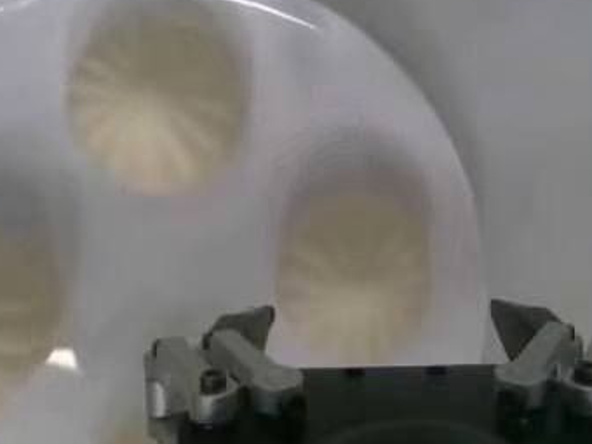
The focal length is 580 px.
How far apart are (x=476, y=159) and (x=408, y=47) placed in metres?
0.074

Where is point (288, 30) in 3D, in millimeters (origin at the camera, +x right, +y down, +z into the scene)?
(-4, -97, 288)

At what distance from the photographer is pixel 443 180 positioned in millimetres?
300

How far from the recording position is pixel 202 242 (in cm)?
29.9

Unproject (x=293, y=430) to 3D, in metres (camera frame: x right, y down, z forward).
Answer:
(0.000, 0.052, 0.147)

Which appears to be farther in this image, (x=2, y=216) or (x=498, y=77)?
(x=498, y=77)

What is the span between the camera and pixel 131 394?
29.5cm

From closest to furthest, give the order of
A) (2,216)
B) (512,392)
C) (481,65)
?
(512,392), (2,216), (481,65)

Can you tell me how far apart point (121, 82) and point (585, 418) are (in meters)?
0.243

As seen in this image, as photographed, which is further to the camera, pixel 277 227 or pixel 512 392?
pixel 277 227

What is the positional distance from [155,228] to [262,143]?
6.8 centimetres

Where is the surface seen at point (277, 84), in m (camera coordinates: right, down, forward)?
(-0.009, -0.071, 0.295)

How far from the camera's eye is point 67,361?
0.291 meters

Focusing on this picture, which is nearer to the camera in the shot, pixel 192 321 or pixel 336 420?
pixel 336 420

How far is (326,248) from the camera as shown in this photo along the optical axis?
1.002ft

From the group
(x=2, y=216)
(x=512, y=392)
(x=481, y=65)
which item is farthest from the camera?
(x=481, y=65)

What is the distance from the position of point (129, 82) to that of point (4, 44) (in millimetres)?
54

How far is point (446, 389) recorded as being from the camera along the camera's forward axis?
15.8 centimetres

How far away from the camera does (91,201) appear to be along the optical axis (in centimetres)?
29.1

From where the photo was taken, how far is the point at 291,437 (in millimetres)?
144

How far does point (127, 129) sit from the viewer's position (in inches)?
11.43

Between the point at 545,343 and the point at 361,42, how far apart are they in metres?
0.181
